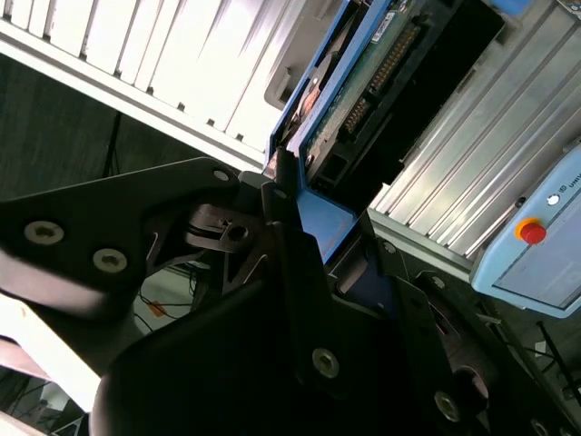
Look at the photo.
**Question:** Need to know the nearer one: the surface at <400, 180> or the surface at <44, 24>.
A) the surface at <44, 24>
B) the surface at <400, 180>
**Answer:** A

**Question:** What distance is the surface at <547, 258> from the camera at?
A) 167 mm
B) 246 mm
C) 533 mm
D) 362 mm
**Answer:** C

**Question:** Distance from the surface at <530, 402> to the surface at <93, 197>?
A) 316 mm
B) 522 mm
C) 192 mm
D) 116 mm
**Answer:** D

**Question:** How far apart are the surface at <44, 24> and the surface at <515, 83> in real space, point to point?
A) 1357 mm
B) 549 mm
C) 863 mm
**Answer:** B

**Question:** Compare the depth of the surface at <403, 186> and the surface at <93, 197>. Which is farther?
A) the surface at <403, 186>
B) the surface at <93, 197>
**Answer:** A

